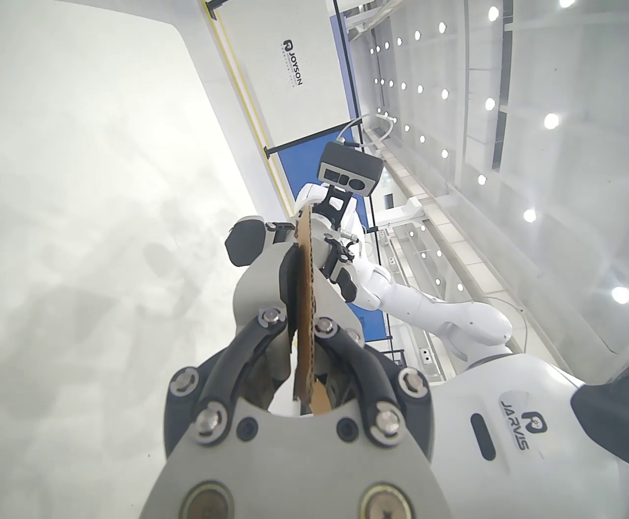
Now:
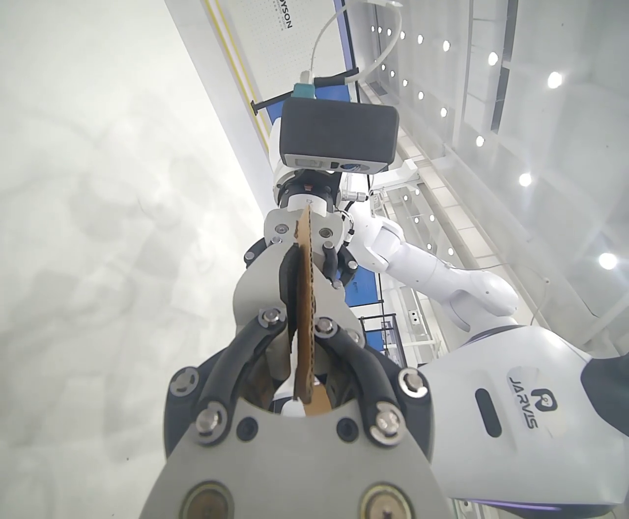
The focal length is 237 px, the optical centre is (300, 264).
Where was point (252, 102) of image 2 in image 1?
[265, 147]
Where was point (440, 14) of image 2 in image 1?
[438, 67]
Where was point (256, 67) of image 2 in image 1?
[270, 117]
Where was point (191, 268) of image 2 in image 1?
[206, 291]
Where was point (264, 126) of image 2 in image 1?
[275, 168]
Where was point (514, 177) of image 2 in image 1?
[518, 213]
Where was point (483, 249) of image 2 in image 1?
[493, 285]
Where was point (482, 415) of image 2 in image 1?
[477, 439]
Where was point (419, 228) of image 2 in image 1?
[427, 263]
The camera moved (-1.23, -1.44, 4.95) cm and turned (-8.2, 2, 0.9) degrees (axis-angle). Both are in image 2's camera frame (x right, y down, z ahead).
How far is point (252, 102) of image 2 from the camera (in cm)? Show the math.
In image 1: (265, 147)
Lens distortion: small
Without the rotation = (265, 147) rotated by (8.2, -2, -0.9) degrees = (251, 101)
Shift in x = 251 - 252 = -1 px, too small to triangulate
Depth by eye: about 261.6 cm
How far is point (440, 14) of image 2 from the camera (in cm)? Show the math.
In image 1: (438, 67)
Lens distortion: too large to triangulate
Depth by eye: about 400.7 cm
